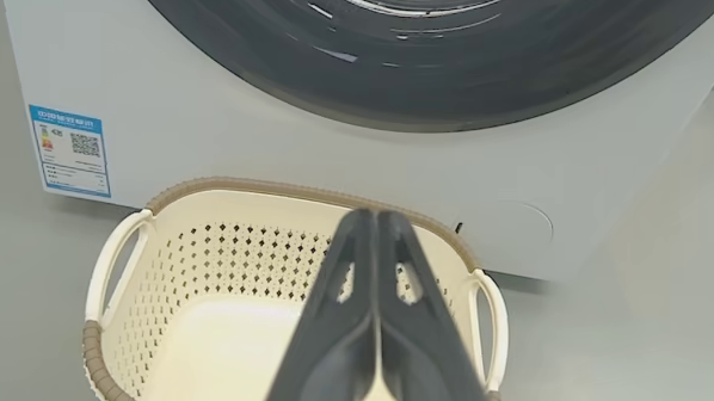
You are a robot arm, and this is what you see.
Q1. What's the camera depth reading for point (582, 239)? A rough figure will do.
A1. Judging by eye, point (582, 239) is 599 millimetres from the camera.

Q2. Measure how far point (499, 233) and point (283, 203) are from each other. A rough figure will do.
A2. Point (499, 233) and point (283, 203) sit about 235 millimetres from each other.

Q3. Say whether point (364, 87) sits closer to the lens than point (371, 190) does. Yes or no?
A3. yes

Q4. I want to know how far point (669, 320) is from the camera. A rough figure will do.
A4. The camera sees point (669, 320) at a depth of 774 millimetres.

